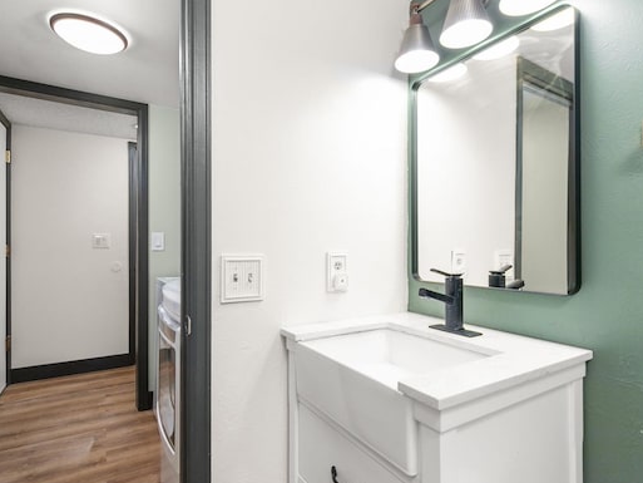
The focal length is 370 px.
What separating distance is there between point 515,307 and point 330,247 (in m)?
0.60

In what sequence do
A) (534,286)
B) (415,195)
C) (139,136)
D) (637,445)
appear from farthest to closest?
1. (139,136)
2. (415,195)
3. (534,286)
4. (637,445)

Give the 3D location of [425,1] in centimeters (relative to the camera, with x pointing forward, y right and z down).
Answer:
(132, 37, -85)

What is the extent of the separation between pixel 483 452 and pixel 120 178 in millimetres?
3588

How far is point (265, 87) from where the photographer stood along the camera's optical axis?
114 cm

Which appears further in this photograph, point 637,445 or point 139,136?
point 139,136

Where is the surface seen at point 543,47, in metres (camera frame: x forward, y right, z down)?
(1.03, 0.62, -0.54)

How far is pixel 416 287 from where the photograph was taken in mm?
1408

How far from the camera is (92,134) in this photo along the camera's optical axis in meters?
3.29

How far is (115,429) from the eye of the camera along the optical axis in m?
2.26

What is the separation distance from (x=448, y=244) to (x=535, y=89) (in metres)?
0.53

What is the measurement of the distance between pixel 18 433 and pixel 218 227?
2286 mm

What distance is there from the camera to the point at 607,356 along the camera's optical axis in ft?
2.92

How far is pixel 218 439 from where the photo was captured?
41.1 inches

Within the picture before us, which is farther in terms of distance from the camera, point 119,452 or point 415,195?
point 119,452

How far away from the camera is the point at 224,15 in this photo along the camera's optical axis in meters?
1.08

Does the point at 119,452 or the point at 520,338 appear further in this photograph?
the point at 119,452

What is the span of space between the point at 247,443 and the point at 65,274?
9.63 ft

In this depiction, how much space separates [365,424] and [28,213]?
11.3 ft

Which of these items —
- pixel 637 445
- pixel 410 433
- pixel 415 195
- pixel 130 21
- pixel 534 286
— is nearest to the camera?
pixel 410 433

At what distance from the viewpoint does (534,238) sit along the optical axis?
3.46ft

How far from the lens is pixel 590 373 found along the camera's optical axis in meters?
0.92

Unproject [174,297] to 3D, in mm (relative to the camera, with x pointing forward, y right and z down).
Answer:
(1480, -597, 230)
